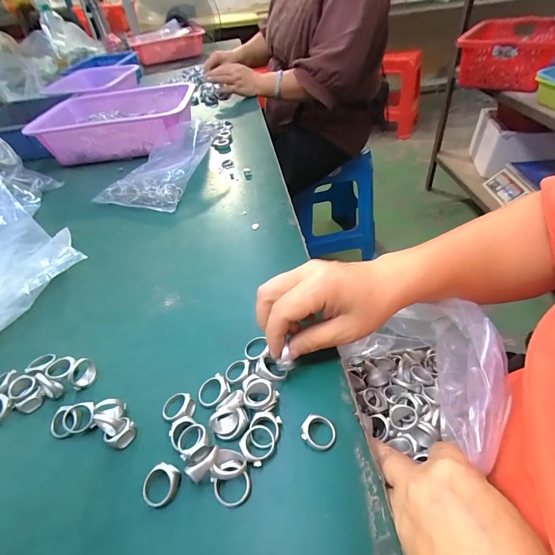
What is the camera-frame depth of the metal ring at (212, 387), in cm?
26.9
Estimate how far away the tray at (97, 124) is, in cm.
71.1
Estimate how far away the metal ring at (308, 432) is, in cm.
23.7
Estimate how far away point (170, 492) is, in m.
0.22
